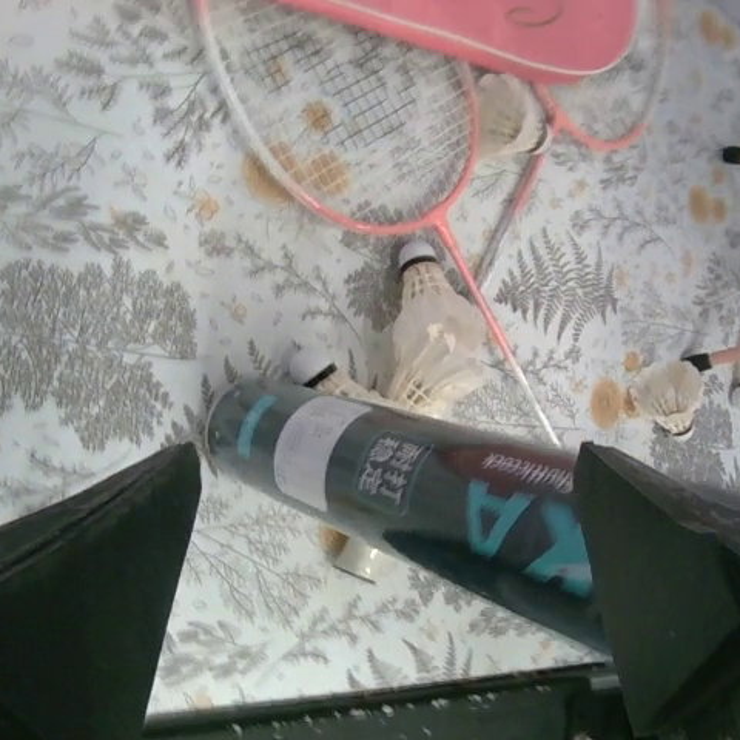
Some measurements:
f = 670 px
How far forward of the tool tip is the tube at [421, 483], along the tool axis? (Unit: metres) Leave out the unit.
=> 0.045
